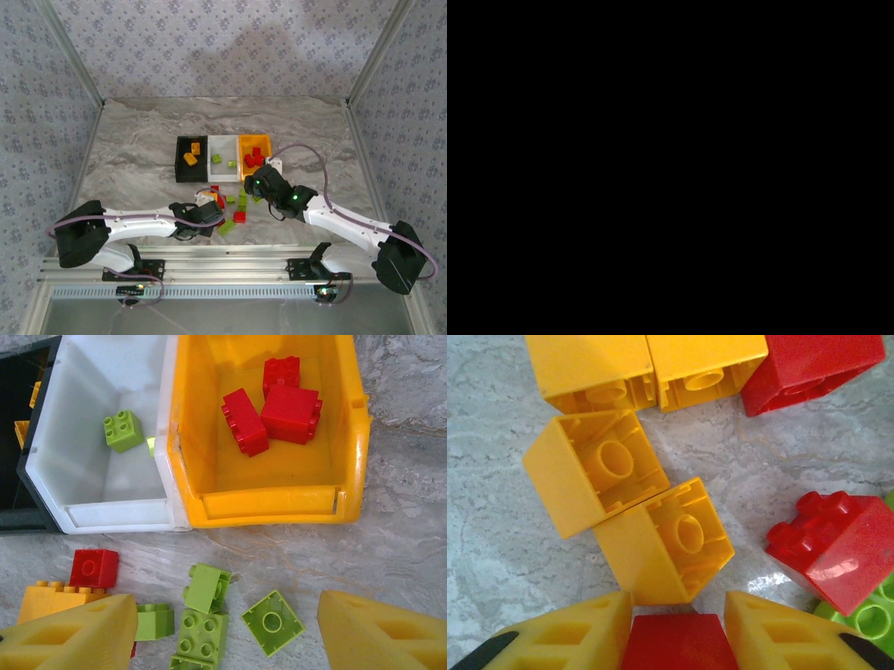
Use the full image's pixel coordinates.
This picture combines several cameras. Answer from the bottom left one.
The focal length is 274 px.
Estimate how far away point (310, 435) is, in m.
0.22
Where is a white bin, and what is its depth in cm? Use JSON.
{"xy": [115, 513], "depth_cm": 22.0}
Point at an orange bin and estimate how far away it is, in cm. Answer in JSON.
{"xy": [268, 502], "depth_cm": 18.8}
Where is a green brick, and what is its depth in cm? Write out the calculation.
Position in the image: (124, 430)
Endpoints: (117, 413), (129, 449)
Apparent size = sqrt((129 - 117)**2 + (449 - 413)**2) = 38 px
True size ~ 3.7 cm
Depth = focal length * true size / apparent size = 274 * 3.7 / 38 = 26.7 cm
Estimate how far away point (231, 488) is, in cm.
24.0
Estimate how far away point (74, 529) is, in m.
0.23
